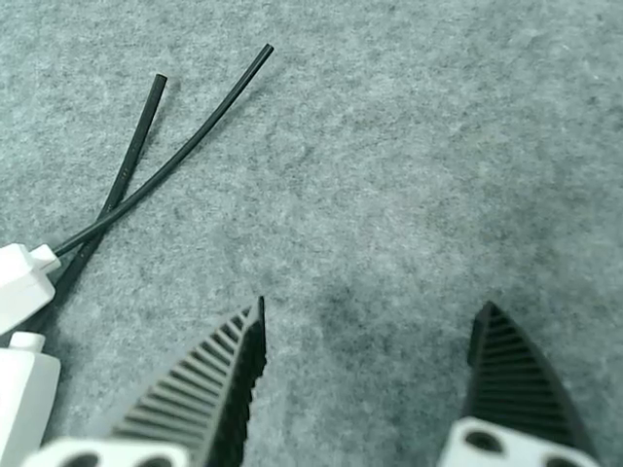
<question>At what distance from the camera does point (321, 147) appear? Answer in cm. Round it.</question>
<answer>17</answer>
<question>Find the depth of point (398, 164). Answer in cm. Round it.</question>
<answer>16</answer>
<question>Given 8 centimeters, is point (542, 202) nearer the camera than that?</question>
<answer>No</answer>
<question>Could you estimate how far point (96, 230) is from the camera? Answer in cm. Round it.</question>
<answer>17</answer>
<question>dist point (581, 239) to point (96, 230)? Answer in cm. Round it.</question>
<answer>17</answer>
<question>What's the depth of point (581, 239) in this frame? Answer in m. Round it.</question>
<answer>0.14</answer>
